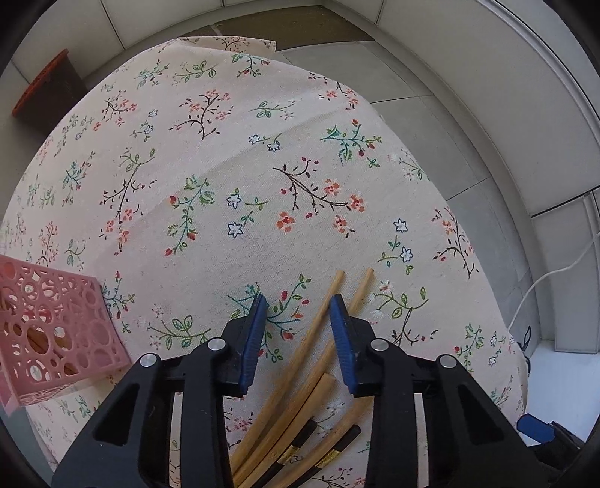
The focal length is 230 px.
(1) What's the distance to the spot at (232,363) from the camera position?
1) 2.7 inches
2) 1.6 inches
Solution: 1) 2.7 inches
(2) What's the distance to the spot at (475,228) from the camera position?
1) 3.4 inches
2) 16.9 inches
3) 9.9 inches
4) 5.8 inches
Solution: 2) 16.9 inches
(3) What's the distance to the spot at (170,222) from the camera position?
1) 10.5 inches
2) 5.2 inches
3) 2.5 inches
Solution: 2) 5.2 inches
(4) What's the distance to the spot at (450,102) from the camera position?
1) 18.1 inches
2) 10.0 inches
Solution: 1) 18.1 inches
(5) What's the distance to the spot at (248,220) from the camera position?
1) 22.4 inches
2) 13.8 inches
3) 8.5 inches
4) 5.2 inches
Solution: 4) 5.2 inches
